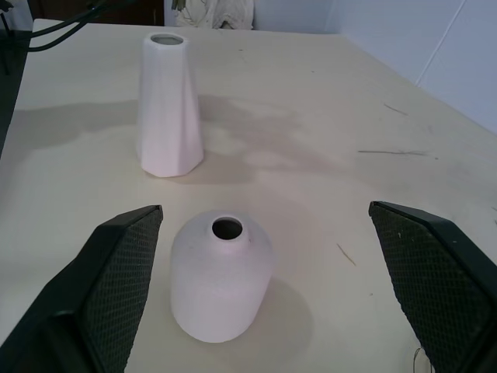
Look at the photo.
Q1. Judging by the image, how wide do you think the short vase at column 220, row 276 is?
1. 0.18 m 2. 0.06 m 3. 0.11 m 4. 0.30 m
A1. 2.

